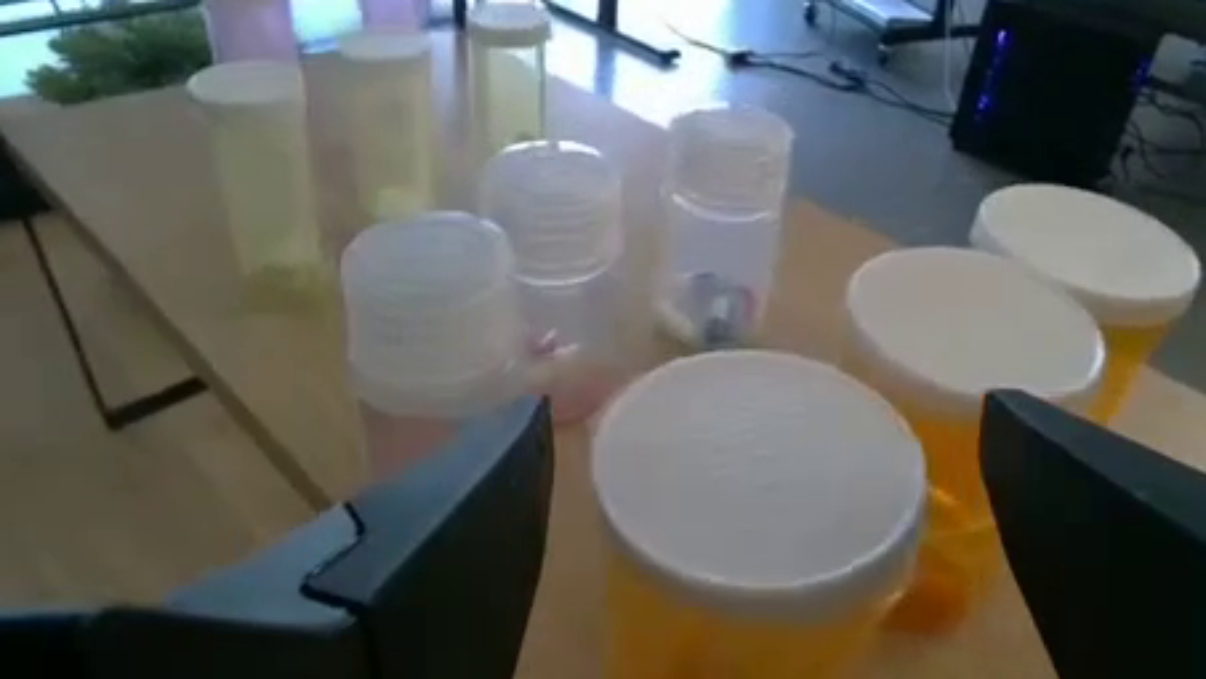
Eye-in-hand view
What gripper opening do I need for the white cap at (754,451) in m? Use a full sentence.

A grasp on the white cap at (754,451) requires a jaw opening of about 0.042 m.

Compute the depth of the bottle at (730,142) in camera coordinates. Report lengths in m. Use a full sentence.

The camera is separated from the bottle at (730,142) by 0.215 m.

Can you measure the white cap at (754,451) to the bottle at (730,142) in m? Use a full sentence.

The Euclidean distance from the white cap at (754,451) to the bottle at (730,142) measures 0.118 m.

